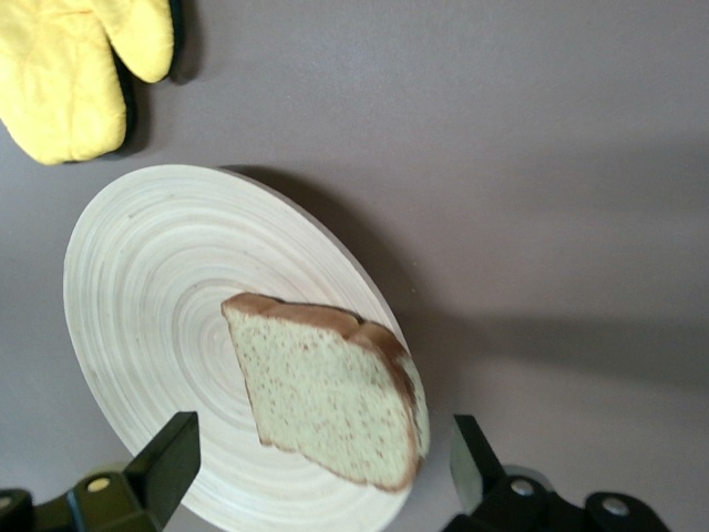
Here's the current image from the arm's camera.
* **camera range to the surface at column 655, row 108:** 19 centimeters.
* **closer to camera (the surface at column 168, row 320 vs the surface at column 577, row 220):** The surface at column 577, row 220.
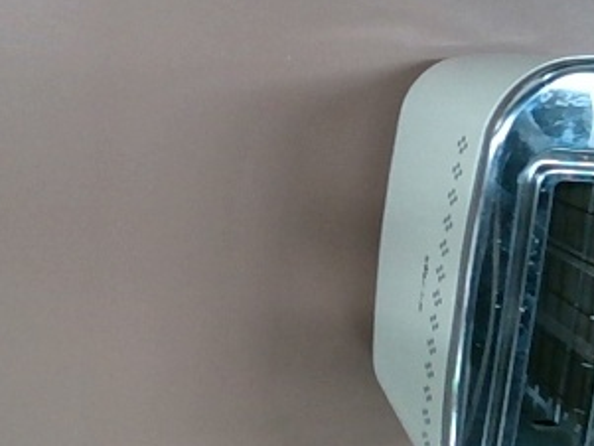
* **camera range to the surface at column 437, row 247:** 42 centimeters.
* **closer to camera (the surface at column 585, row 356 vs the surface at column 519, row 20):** The surface at column 585, row 356.
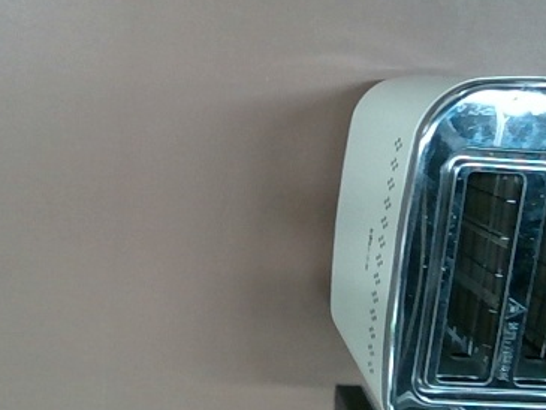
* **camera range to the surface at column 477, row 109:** 36 centimeters.
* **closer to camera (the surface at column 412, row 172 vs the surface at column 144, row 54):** The surface at column 412, row 172.
